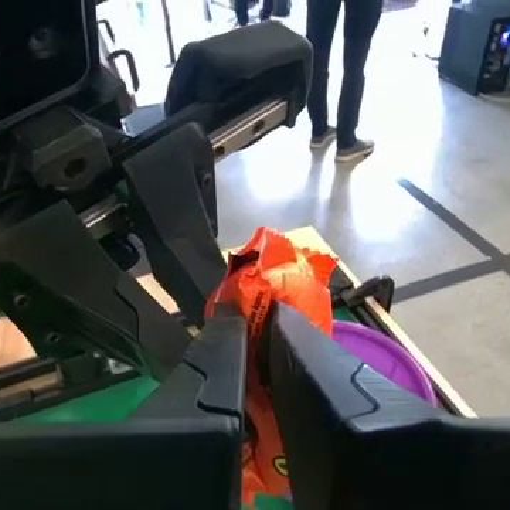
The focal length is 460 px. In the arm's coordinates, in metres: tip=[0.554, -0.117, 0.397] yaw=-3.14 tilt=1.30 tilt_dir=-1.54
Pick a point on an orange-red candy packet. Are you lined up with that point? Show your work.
Orange-red candy packet: pixel (279, 274)
Going straight down, the gripper lands at: (270, 330)
Gap right in the picture ≈ 0.003 m
Gap up in the picture ≈ 0.008 m
Picture right, in the arm's axes = (cos(yaw), sin(yaw)) = (cos(-3.14), sin(-3.14)) = (-1.000, -0.002)
Picture up, in the arm's axes = (-sin(yaw), cos(yaw)) = (0.002, -1.000)
Move = gap right * picture right + gap up * picture up = 0.003 * (-1.000, -0.002) + 0.008 * (0.002, -1.000) = (-0.003, -0.008) m
Target = tip + move = (0.554, -0.117) + (-0.003, -0.008) = (0.551, -0.125) m
Distance to move = sqrt((-0.003)^2 + (-0.008)^2) = 0.009 m
Lined up (within 0.02 m)? 0.009 < 0.02, so yes
